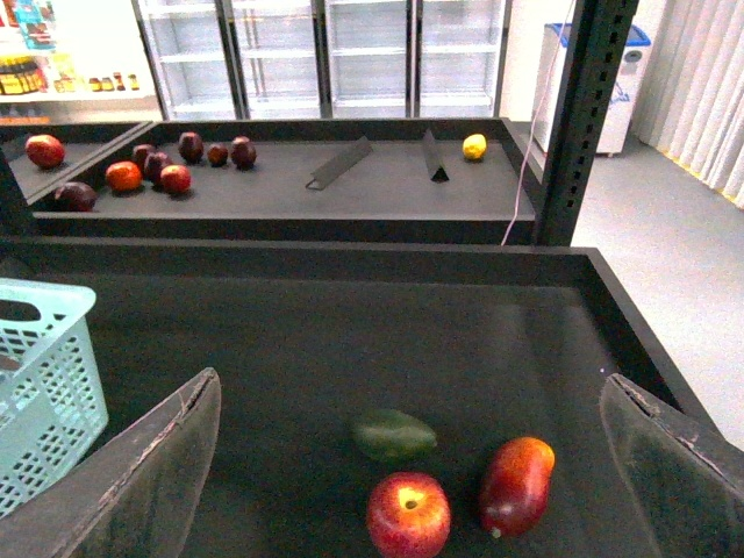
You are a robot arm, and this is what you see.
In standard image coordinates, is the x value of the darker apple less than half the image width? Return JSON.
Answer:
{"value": "no"}
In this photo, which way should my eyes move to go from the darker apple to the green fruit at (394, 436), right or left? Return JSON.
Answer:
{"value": "left"}
